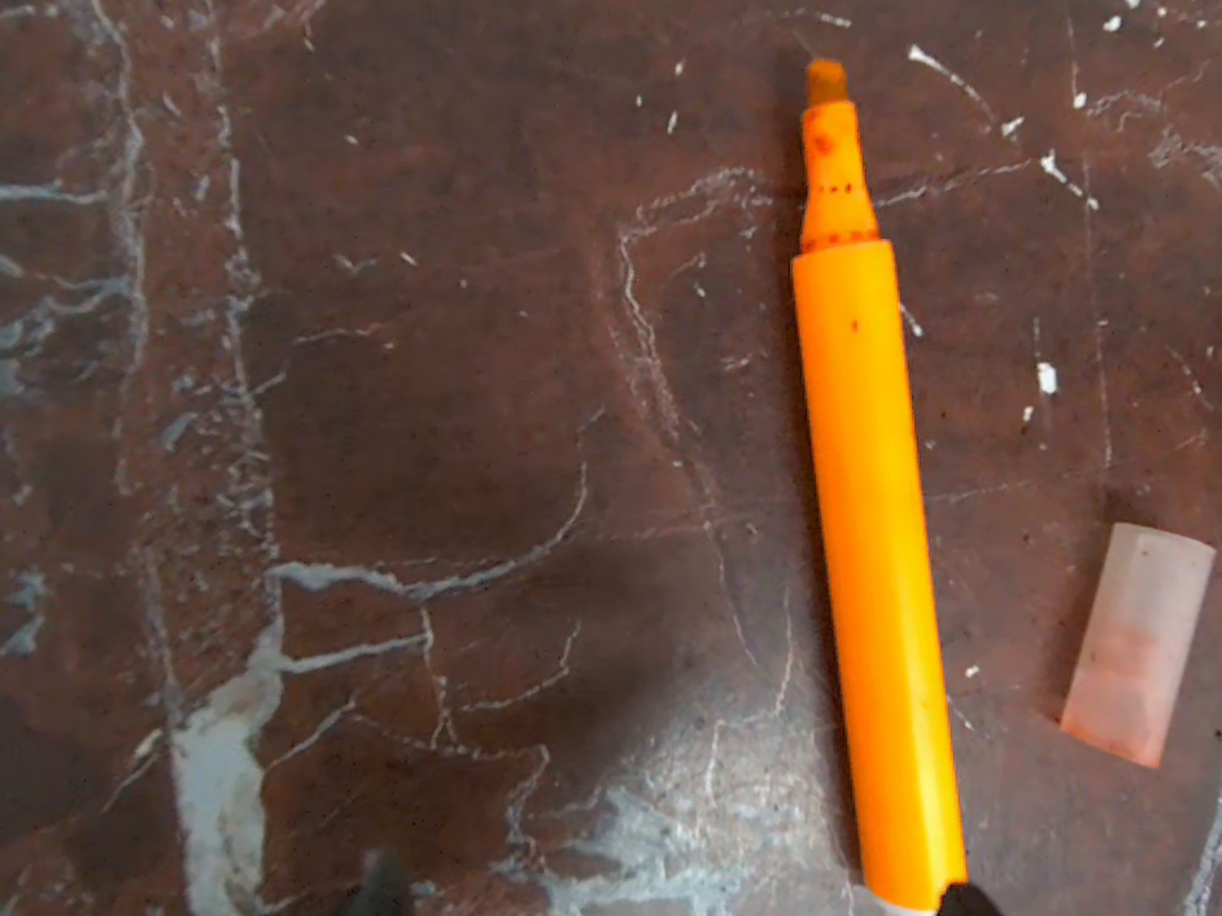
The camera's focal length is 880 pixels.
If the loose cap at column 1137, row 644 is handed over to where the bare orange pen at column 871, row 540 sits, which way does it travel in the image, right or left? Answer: left
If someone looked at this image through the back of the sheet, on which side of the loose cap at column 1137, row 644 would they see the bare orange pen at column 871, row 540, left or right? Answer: right
